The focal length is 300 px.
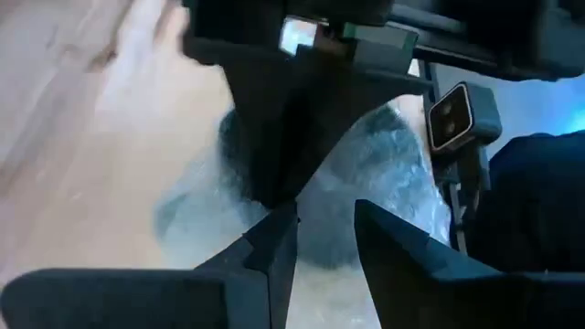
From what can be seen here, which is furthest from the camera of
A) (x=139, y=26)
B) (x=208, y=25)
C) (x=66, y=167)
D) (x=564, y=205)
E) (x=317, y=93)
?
(x=564, y=205)

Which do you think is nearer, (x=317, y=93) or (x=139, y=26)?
(x=317, y=93)

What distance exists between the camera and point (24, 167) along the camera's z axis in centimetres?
19.2

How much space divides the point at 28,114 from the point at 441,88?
0.349 metres

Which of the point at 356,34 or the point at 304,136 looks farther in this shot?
the point at 304,136

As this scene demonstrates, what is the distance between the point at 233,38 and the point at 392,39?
0.046 metres

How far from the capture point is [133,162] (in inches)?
8.14

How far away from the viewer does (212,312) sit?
39mm

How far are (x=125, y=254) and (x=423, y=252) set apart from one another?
179 mm

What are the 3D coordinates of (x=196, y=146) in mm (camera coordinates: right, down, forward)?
(-73, -16, 221)

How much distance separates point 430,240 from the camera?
7.4 cm

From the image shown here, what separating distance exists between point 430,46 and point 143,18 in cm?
26.7

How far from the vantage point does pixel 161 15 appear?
0.891ft

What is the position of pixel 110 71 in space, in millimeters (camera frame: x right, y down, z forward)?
(-149, -77, 236)

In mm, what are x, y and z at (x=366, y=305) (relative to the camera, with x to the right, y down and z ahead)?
(47, 91, 194)

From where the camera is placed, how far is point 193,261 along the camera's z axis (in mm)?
186

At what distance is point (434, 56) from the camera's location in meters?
0.099

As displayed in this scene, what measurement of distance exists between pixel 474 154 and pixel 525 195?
308mm

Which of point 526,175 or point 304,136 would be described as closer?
point 304,136

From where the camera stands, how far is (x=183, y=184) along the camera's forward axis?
20.7cm

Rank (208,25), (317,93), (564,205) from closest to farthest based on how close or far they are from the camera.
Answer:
1. (208,25)
2. (317,93)
3. (564,205)

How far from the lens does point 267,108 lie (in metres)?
0.098

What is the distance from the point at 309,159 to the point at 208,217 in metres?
0.115
